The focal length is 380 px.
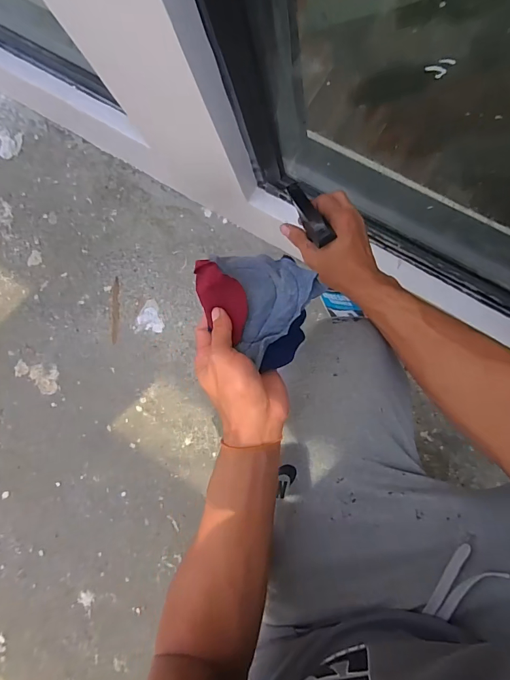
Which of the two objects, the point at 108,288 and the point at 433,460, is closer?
the point at 433,460

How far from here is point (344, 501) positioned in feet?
1.25

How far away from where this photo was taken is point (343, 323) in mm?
416

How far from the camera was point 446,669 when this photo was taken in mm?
249

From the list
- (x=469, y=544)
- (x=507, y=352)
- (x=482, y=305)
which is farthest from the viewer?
(x=482, y=305)

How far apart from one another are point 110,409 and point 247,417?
1.937ft

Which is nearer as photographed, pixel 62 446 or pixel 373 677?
pixel 373 677

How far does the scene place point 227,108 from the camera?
463mm

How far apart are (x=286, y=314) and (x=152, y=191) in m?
0.64

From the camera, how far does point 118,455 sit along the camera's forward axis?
0.81 metres

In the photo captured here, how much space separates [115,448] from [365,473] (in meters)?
0.60

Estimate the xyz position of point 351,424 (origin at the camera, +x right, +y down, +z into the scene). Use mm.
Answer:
(100, 88, 387)

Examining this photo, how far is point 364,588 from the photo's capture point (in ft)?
1.20

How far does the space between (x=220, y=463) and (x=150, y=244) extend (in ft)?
2.07

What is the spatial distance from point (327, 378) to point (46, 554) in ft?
2.53

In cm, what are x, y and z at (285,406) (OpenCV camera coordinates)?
(2.9, 6.1, 34.9)

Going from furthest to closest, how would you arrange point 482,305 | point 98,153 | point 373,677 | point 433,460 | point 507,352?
point 98,153, point 433,460, point 482,305, point 507,352, point 373,677

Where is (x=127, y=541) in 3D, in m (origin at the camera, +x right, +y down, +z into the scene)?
(-0.258, 0.411, 0.781)

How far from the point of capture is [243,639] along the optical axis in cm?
32.1

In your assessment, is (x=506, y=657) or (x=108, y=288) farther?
(x=108, y=288)

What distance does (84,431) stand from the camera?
826 millimetres

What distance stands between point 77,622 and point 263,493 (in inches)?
29.21

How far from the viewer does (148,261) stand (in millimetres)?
842
